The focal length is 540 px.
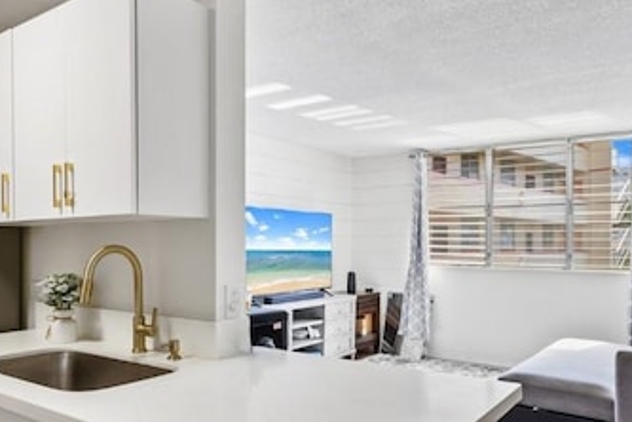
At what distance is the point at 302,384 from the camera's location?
1511mm

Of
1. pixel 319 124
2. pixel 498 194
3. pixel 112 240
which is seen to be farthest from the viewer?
pixel 498 194

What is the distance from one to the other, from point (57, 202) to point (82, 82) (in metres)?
0.41

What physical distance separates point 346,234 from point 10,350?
4581 mm

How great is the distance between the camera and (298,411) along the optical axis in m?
1.27

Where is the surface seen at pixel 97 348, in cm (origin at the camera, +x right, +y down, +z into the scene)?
(-84, 53, 205)

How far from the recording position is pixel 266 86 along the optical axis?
3.56 meters

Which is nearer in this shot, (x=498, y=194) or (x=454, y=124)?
(x=454, y=124)

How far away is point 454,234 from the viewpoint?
226 inches

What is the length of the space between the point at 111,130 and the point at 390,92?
236 centimetres

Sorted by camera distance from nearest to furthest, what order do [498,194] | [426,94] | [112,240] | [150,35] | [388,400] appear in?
1. [388,400]
2. [150,35]
3. [112,240]
4. [426,94]
5. [498,194]

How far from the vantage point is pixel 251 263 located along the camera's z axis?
4696mm

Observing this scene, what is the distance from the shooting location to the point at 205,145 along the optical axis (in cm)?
187

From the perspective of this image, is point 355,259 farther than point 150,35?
Yes

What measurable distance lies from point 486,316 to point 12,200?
15.3ft

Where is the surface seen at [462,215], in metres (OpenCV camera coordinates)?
(1.55, 0.06, 5.71)

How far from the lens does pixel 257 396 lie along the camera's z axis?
139 centimetres

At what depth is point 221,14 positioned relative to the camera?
1898 mm

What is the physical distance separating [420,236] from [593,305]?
1.78 metres

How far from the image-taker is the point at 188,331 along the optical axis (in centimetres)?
189

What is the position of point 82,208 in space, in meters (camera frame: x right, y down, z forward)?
(-0.76, -0.01, 1.76)

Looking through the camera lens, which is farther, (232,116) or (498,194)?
(498,194)

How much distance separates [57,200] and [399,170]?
4647 mm
